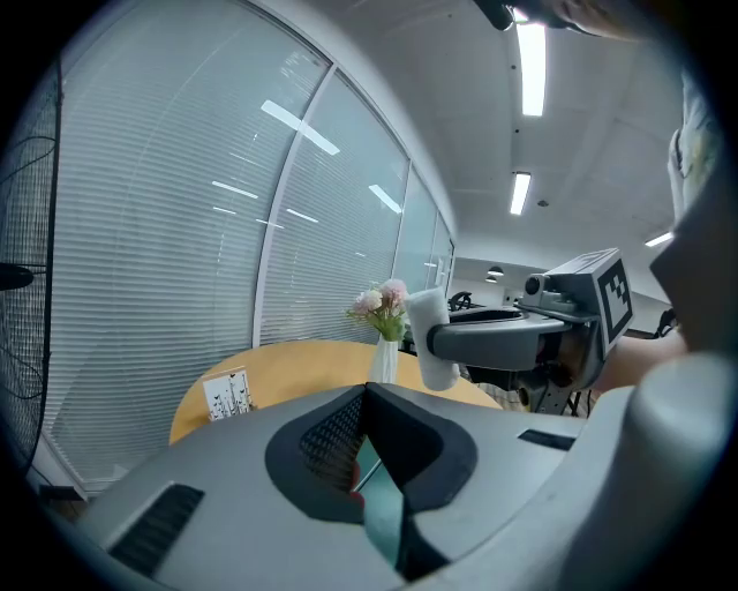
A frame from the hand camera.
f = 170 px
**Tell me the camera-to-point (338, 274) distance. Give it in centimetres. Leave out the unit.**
100.5

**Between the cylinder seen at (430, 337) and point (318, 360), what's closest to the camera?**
cylinder seen at (430, 337)

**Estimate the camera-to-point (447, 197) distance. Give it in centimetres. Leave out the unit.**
279.2

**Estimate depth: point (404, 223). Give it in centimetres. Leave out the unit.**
158.6

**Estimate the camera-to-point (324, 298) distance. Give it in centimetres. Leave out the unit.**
94.5

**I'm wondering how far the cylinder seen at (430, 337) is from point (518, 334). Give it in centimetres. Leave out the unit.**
5.8

